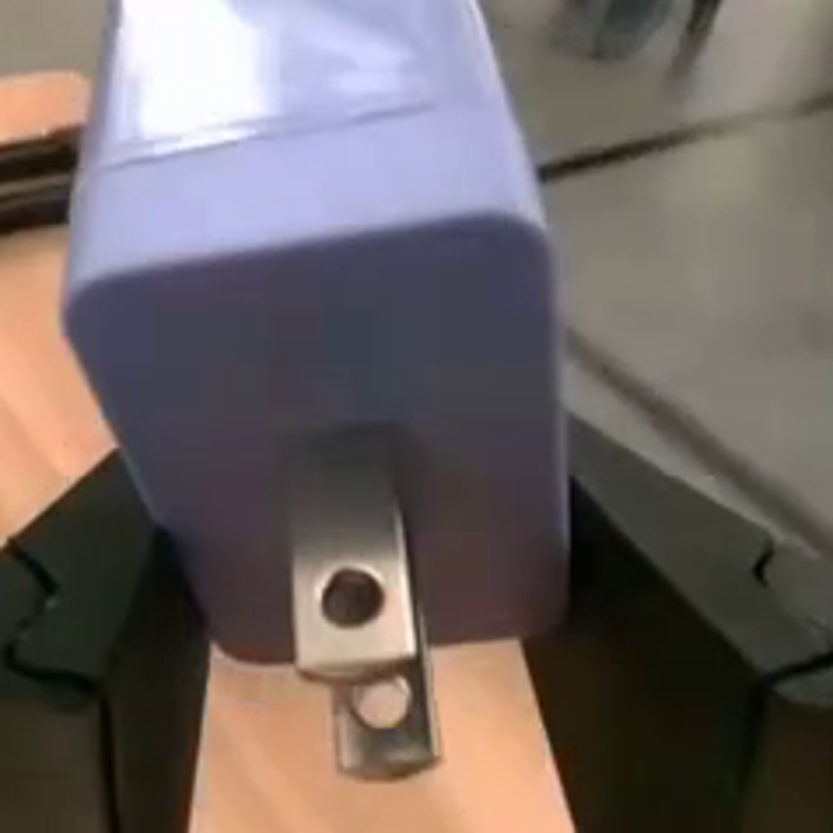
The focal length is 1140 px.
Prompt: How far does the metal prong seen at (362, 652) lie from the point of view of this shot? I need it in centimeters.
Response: That's 7.1 cm.

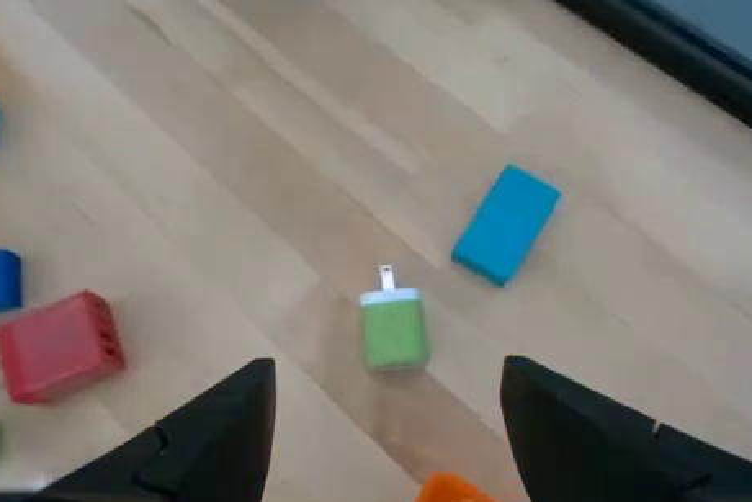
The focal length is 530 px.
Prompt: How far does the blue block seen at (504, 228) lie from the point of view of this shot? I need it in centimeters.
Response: That's 29.4 cm.

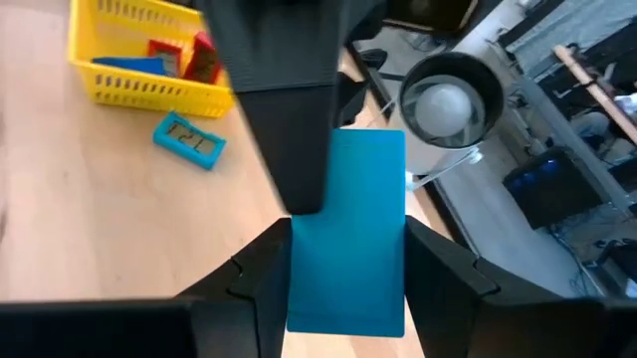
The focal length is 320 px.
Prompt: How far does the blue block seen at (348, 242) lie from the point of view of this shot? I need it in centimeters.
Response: That's 9.1 cm.

